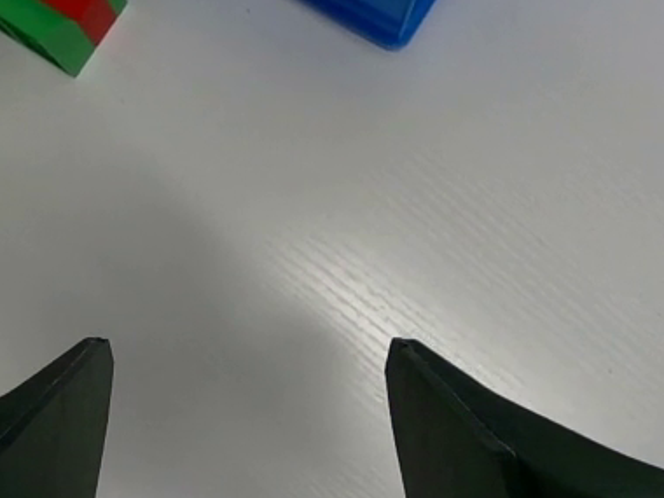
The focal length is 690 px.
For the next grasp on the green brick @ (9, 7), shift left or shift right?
left
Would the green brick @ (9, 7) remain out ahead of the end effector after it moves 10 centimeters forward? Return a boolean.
true
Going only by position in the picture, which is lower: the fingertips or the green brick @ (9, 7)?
the fingertips
